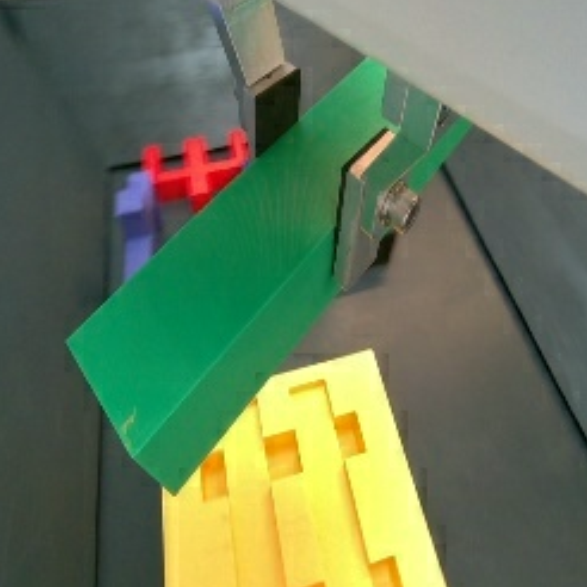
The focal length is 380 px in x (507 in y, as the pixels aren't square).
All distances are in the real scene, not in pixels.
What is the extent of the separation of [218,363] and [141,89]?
58.0 cm

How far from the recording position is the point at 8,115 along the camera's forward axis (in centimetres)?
47.6

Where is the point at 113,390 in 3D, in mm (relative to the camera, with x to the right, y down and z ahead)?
(-55, 22, 112)

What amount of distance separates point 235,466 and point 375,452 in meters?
0.14

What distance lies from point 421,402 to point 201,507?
0.26 meters

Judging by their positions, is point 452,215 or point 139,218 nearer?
point 139,218

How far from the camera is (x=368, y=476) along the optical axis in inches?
13.83

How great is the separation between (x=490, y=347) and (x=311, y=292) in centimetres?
41.6

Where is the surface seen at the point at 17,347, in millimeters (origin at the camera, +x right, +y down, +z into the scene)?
(-280, 41, 371)

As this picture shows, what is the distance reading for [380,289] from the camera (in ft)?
1.69

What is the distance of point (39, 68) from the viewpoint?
55.3cm

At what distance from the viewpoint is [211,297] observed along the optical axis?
126 mm

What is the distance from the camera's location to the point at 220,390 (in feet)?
0.41

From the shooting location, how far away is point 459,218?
578 millimetres

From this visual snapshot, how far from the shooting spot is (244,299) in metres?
0.13

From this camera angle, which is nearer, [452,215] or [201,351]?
[201,351]

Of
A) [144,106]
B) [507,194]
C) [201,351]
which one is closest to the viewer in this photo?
[201,351]

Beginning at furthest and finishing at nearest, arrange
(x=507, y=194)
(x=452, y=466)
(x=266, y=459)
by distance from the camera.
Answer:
1. (x=507, y=194)
2. (x=452, y=466)
3. (x=266, y=459)

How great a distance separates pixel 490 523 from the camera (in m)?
0.39

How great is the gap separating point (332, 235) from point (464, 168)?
55.3 cm

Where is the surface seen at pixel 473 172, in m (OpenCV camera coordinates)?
(0.286, -0.143, 0.596)

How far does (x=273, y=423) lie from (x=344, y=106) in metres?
0.26

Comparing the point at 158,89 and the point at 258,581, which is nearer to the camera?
the point at 258,581
